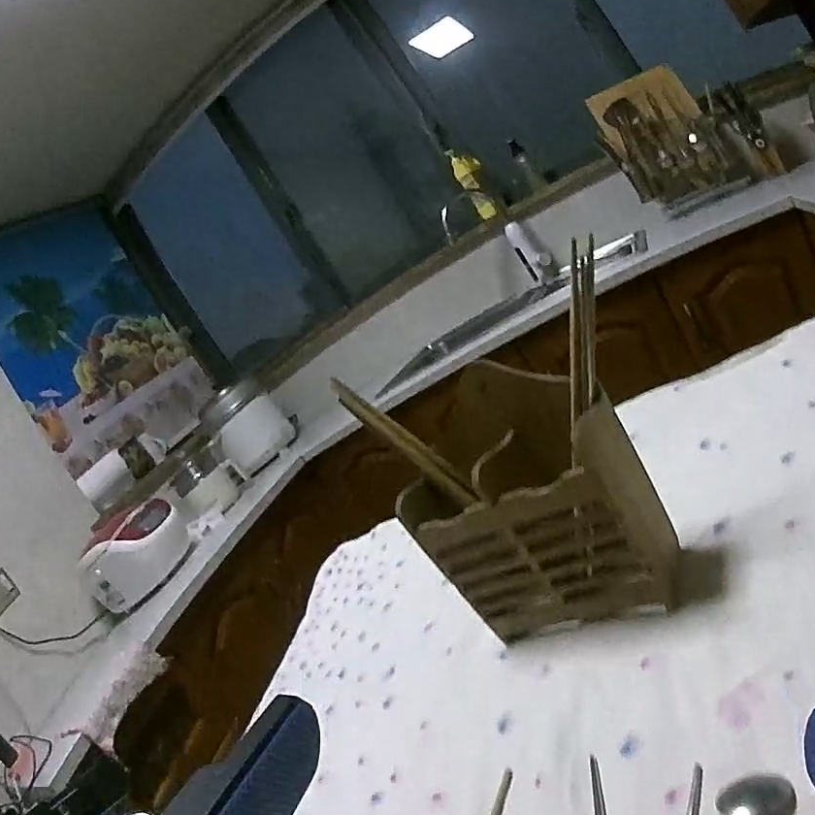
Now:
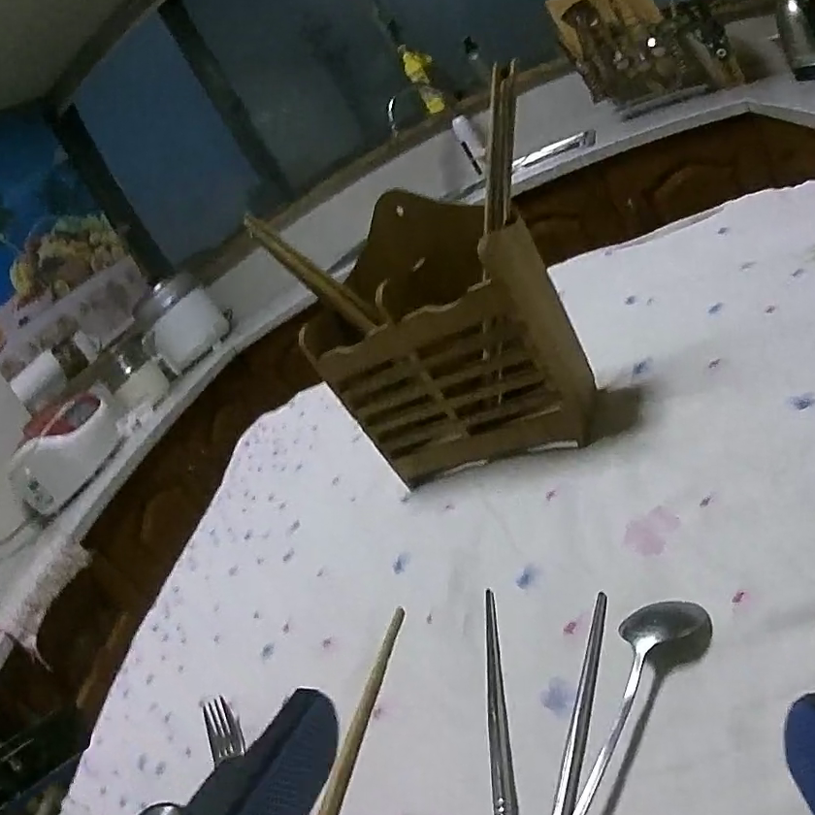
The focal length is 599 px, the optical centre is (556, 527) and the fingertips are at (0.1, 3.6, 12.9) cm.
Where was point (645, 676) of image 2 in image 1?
out of view
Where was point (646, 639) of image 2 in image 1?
[740, 813]
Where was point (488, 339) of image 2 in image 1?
[580, 519]
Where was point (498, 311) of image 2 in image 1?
[590, 498]
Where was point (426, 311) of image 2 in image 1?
[522, 494]
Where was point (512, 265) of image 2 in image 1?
[601, 448]
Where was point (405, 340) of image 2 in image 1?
[501, 518]
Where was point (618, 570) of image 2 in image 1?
[711, 743]
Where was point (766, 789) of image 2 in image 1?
out of view
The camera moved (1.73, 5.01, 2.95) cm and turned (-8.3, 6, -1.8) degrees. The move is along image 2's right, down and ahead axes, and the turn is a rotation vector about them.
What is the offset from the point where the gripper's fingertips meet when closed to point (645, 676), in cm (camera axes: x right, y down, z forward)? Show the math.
Match in image 1: out of view, so can't triangulate
Estimated depth ≈ 22.8 cm
Right of the camera ≈ 3.5 cm
Down from the camera ≈ 5.8 cm
Offset = (right, down, depth) - fingertips = (3.5, 5.8, 22.8) - (0.1, 3.6, 12.9) = (3.4, 2.2, 9.9) cm
If I closed now, would that point be between the fingertips? no
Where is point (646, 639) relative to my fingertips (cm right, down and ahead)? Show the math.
Match in image 1: (740, 813)
Lens distortion: too large to triangulate
Estimated depth ≈ 23.7 cm
Right of the camera = (x - centre x) × depth / focal length = (646 - 556) × 23.7 / 599 = 3.6 cm
Down from the camera = (y - centre y) × depth / focal length = (639 - 527) × 23.7 / 599 = 4.4 cm
Offset = (right, down, depth) - fingertips = (3.6, 4.4, 23.7) - (0.1, 3.6, 12.9) = (3.5, 0.8, 10.8) cm
If I closed now, would that point be between the fingertips? no
